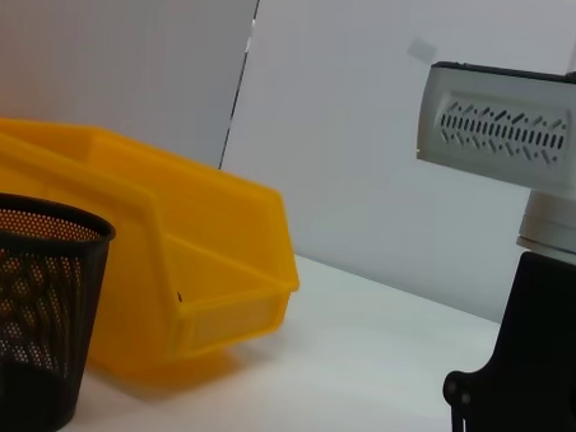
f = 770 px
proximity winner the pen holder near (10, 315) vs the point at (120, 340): The pen holder near (10, 315)
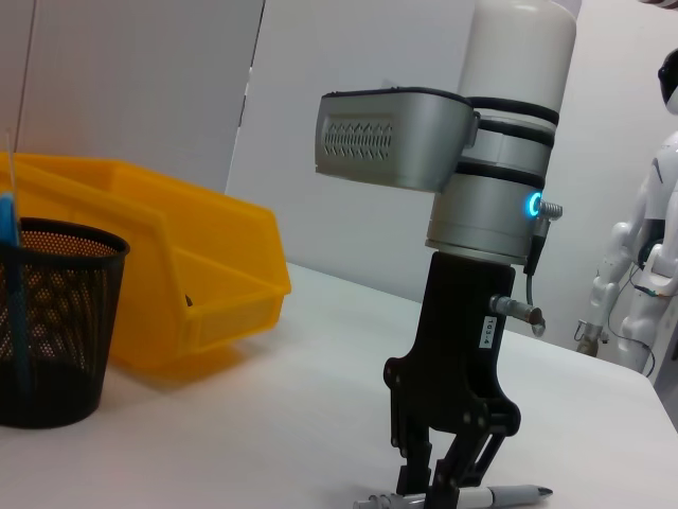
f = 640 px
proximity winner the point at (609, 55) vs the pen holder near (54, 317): The pen holder near (54, 317)
